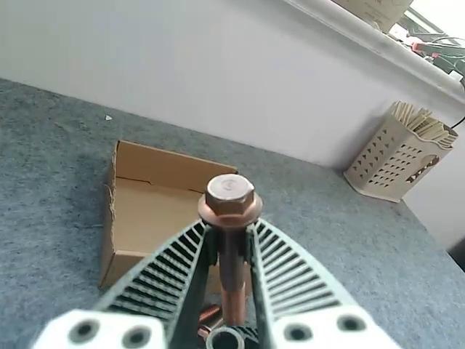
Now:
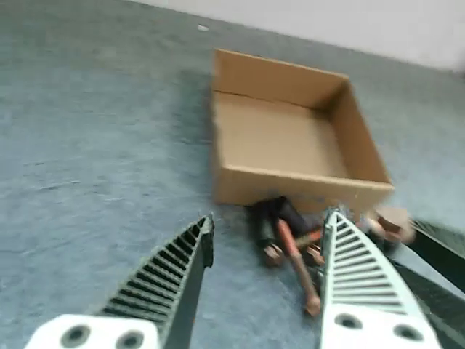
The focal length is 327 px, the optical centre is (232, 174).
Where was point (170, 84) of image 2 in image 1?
[66, 168]
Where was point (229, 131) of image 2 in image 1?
[125, 216]
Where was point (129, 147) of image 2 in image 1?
[9, 233]
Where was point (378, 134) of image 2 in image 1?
hidden
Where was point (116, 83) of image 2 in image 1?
[4, 166]
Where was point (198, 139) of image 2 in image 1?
[91, 224]
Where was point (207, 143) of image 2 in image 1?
[100, 227]
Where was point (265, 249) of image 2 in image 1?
hidden
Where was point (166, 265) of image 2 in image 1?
on the gripper
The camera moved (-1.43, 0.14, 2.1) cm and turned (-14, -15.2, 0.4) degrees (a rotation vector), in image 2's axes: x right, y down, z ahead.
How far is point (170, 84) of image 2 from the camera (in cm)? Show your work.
Same point in image 1: (66, 168)
Lens distortion: small
Without the rotation = (66, 168) rotated by (14, 15.2, -0.4) degrees = (161, 91)
Parallax in x = 161 - 170 = -9 px, too small to triangulate
Depth ≈ 35.0 cm
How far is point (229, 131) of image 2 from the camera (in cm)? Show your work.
Same point in image 1: (125, 216)
Lens distortion: small
Without the rotation = (125, 216) rotated by (14, 15.2, -0.4) degrees = (216, 136)
Parallax in x = 216 - 229 = -13 px
Pixels from centre = 216 - 232 = -16 px
Depth = (focal length × move right - pixels from centre × move ahead) / parallax = (327 × (-1.43) - (-16) × 2.1) / (-13) = (-467.61 - (-33.6)) / (-13) = -434.01 / (-13) = 33.4 cm
